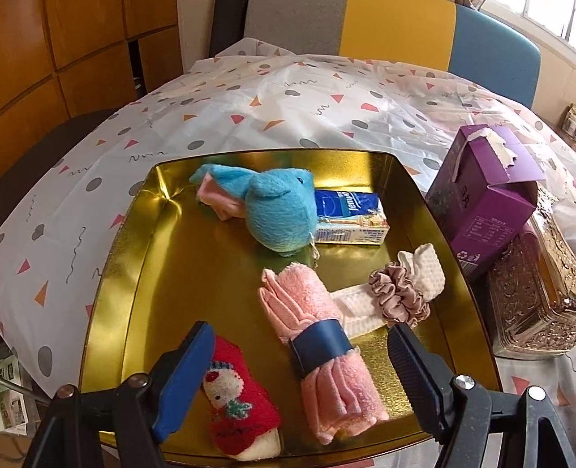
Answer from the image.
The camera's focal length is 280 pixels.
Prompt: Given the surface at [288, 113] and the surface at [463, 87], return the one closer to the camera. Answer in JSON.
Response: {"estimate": "surface at [288, 113]"}

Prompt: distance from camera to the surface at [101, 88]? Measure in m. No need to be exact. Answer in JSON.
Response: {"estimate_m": 0.80}

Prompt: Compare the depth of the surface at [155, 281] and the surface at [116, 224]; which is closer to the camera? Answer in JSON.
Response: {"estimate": "surface at [155, 281]"}

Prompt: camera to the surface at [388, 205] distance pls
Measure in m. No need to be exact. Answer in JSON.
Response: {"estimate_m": 0.31}

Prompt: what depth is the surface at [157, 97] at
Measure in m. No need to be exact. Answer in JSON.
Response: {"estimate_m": 0.61}

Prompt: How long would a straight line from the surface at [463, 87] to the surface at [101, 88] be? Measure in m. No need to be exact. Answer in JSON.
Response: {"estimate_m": 1.29}

